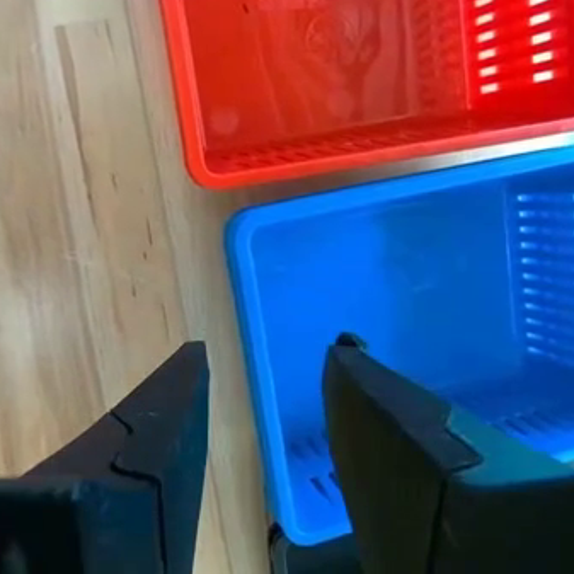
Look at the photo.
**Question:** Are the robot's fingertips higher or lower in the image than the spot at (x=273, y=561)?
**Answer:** higher

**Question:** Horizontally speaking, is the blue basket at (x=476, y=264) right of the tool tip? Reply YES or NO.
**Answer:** YES

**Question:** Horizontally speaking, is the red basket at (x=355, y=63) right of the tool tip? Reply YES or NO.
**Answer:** YES

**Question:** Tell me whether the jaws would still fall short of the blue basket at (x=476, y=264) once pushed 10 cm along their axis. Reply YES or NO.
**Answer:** YES

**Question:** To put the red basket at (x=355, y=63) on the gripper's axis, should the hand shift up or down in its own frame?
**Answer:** up

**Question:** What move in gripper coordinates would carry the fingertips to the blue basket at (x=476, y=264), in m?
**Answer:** 0.137 to the right; 0.052 down; 0.198 forward

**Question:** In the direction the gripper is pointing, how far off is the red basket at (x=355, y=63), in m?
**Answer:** 0.208

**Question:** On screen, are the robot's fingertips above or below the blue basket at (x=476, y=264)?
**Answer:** below

